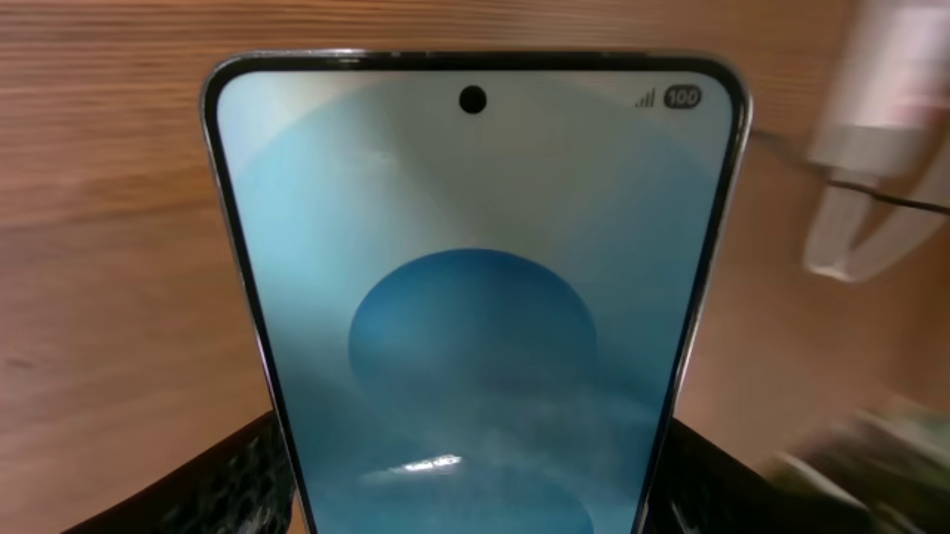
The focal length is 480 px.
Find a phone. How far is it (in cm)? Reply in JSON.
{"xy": [477, 195], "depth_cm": 6.7}
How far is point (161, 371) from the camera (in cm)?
19.3
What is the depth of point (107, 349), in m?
0.180
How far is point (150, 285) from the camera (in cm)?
17.8
